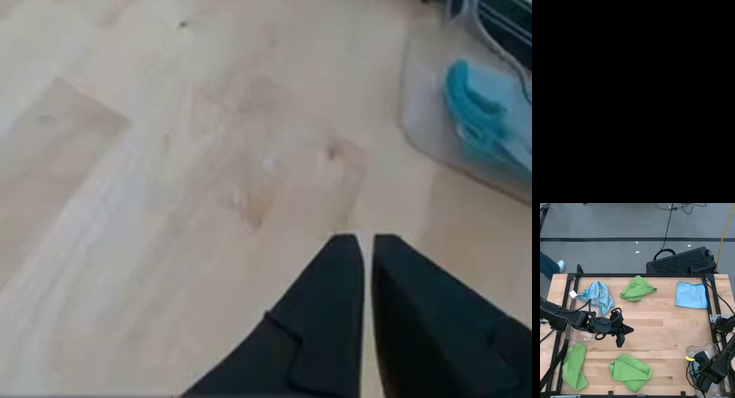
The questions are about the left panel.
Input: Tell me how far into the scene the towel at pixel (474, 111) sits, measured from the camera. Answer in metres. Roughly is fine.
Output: 0.46 metres
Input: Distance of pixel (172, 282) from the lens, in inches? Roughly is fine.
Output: 13 inches
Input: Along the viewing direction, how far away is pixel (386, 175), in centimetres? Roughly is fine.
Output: 43 centimetres
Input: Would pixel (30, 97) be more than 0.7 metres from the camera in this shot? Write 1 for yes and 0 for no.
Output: 0
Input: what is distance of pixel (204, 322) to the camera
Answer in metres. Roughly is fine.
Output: 0.33 metres
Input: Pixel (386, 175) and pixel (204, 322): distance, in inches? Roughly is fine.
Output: 7 inches
